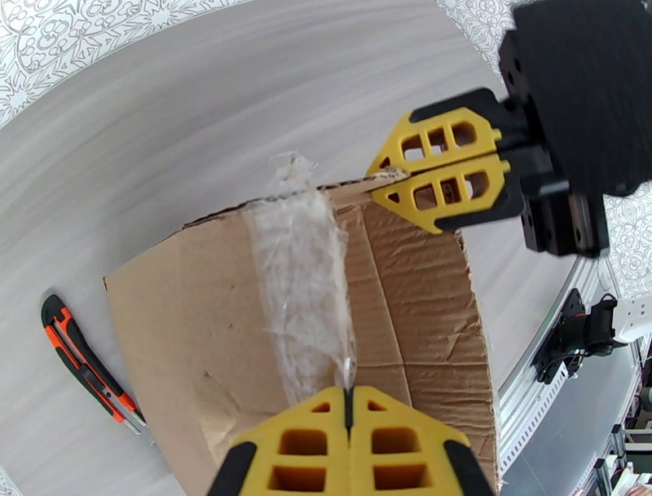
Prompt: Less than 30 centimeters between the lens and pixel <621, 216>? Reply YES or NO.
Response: NO

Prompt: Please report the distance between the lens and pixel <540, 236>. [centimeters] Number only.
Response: 14.9

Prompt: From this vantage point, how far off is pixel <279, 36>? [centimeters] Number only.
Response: 42.7

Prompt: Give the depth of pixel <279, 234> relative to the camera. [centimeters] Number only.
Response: 10.4

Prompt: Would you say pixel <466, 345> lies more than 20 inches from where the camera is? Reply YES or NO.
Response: NO

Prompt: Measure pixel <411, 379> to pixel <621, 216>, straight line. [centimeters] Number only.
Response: 72.6

